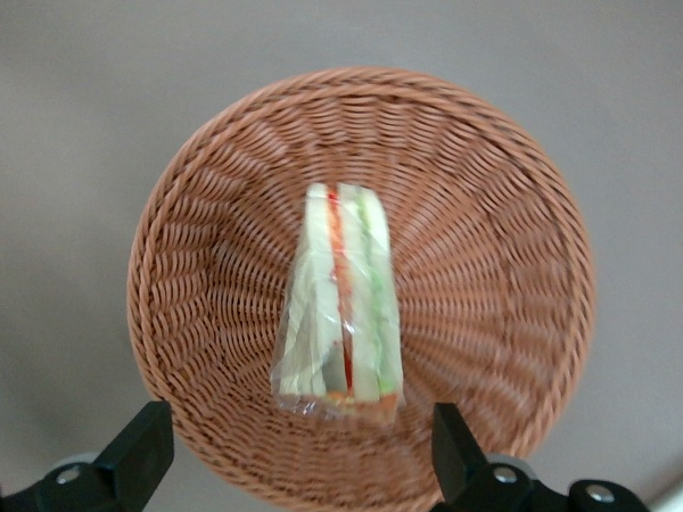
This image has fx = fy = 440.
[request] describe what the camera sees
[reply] A top-down view of a clear-wrapped sandwich in a round brown woven basket on a plain grey surface, with two black gripper fingers at the bottom edge.
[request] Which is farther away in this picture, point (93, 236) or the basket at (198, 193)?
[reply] point (93, 236)
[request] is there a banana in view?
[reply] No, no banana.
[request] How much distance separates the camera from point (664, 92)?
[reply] 30.3cm
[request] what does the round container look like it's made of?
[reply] It looks like woven wicker or a similar wicker-style material.
